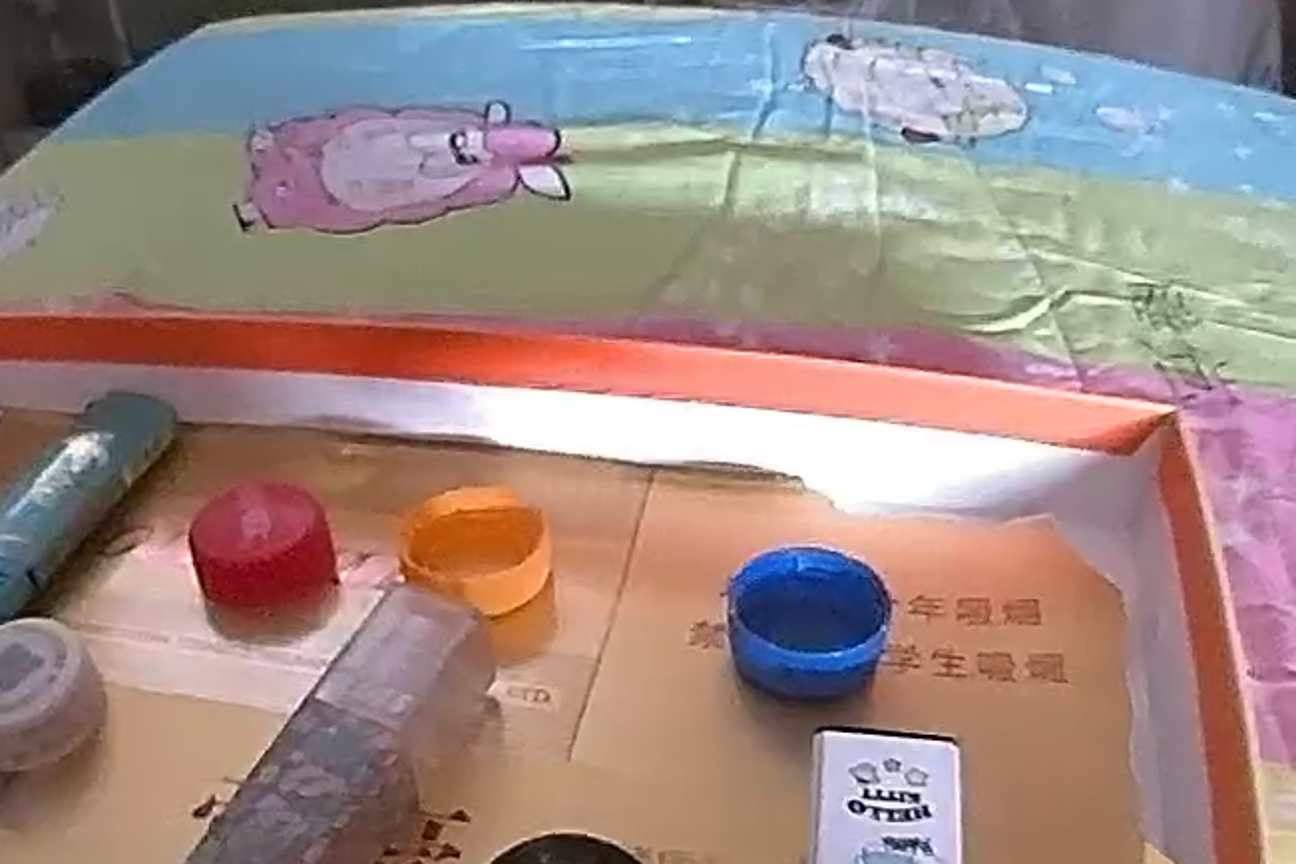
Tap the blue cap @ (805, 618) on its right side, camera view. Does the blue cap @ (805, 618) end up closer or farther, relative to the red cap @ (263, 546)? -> closer
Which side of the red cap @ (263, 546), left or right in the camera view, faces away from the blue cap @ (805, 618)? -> left
